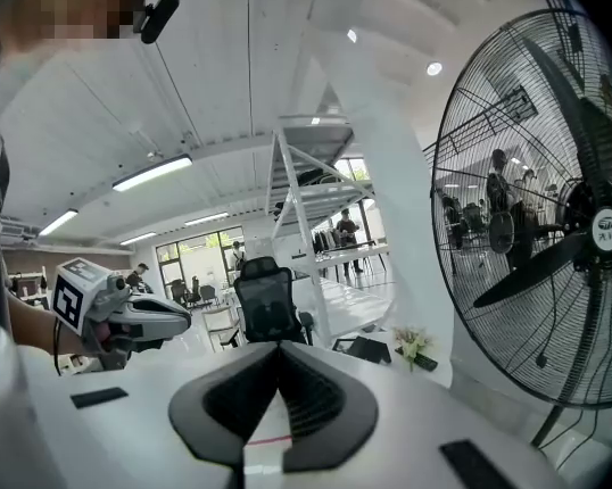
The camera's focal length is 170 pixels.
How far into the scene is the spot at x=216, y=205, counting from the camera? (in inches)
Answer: 151.3
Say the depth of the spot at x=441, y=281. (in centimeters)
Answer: 63.2
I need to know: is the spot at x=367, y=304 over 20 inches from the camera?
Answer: Yes.
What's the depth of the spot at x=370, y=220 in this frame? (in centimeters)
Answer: 520.0
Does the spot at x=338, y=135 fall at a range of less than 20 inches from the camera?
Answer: No.
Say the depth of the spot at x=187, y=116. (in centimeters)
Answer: 144.4
